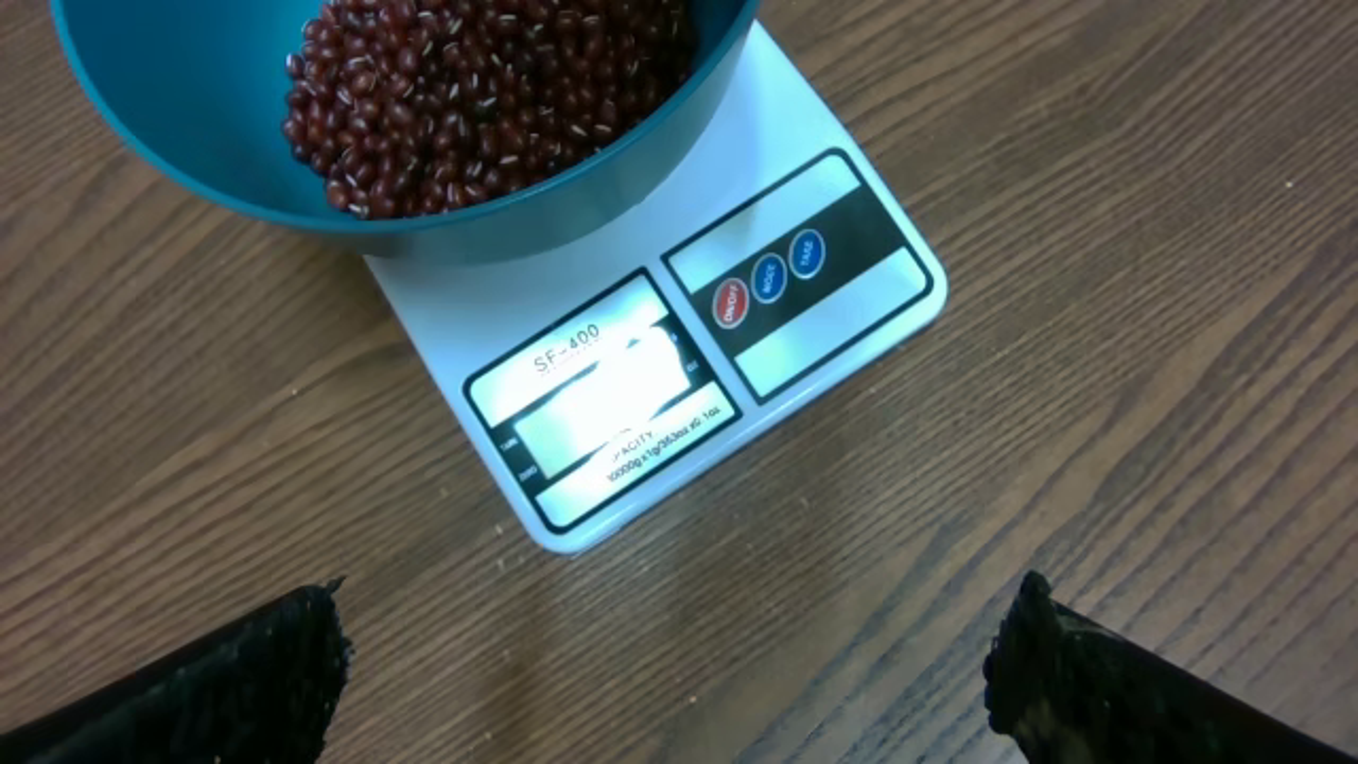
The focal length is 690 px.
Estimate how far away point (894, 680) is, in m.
0.205
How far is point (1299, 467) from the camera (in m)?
0.211
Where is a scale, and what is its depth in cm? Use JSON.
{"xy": [624, 351], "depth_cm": 21.2}
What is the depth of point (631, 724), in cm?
20.7
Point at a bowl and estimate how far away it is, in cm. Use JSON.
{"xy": [177, 62], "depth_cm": 17.4}
